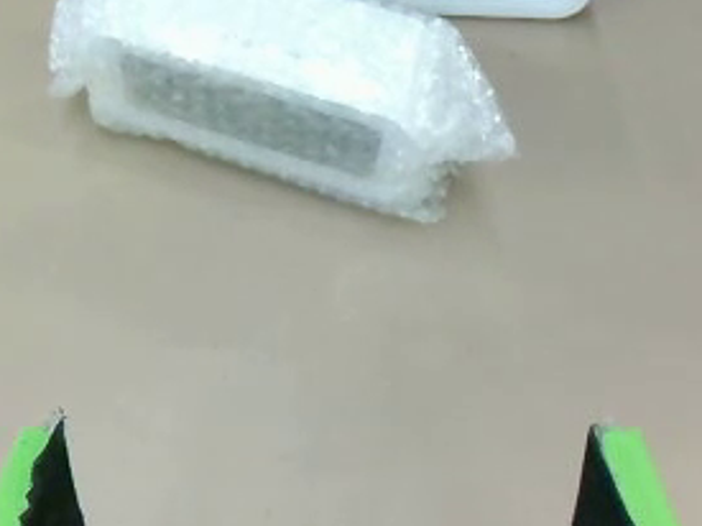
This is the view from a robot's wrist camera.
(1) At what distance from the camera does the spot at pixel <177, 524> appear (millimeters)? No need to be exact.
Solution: Estimated at 336 mm.
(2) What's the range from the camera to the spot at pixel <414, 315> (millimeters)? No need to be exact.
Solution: Estimated at 377 mm.
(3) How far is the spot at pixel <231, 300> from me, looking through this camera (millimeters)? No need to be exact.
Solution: It's roughly 374 mm from the lens.
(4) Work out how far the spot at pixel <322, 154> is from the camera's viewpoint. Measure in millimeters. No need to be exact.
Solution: Estimated at 358 mm.
